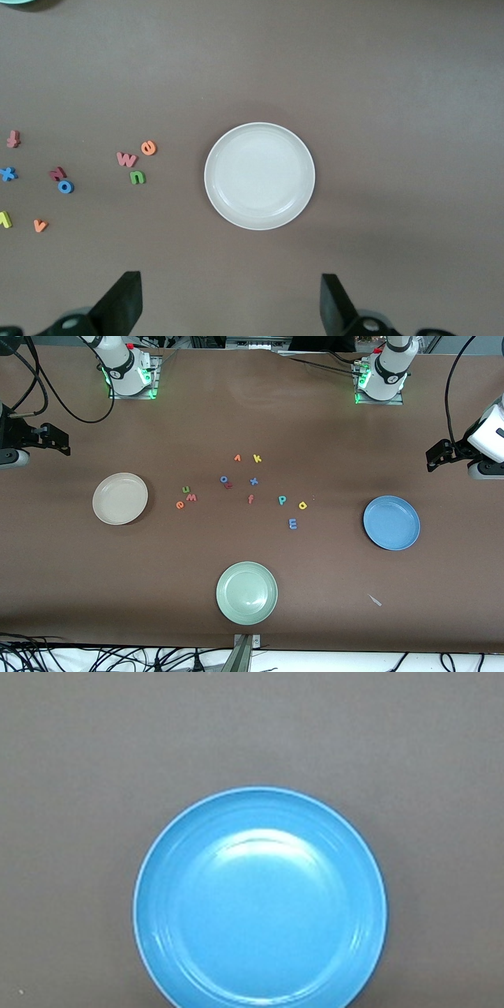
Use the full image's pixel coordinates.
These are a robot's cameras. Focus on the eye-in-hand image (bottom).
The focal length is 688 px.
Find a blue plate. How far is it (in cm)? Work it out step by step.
Position in the image: (259, 913)
Endpoints: (133, 913), (388, 913)
Apparent span = 388 - 133 = 255 px
True span ≈ 19.8 cm
Distance = focal length * true span / apparent span = 688 * 19.8 / 255 = 53.4 cm
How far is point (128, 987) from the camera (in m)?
0.57
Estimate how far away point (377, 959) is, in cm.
53.6
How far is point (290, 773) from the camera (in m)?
0.55
